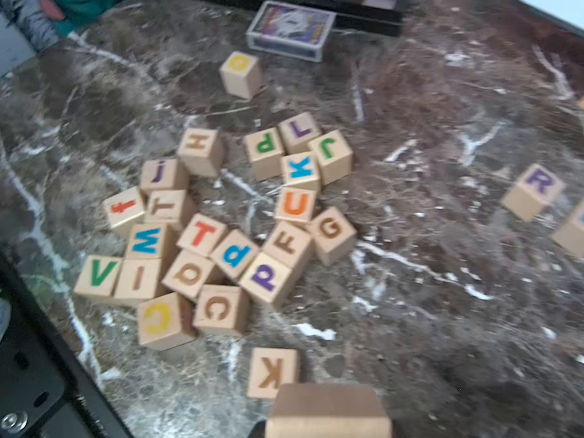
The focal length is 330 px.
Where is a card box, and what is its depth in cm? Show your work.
Pixel: (291, 30)
Endpoints: (251, 22), (327, 37)
Span in pixels = √((327 - 251)² + (37 - 22)²) = 77 px
Actual span ≈ 9.5 cm
Depth = focal length · actual span / span in pixels = 330 · 9.5 / 77 = 40.7 cm
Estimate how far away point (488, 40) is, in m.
0.39
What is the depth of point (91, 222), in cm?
31.1
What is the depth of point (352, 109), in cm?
35.6
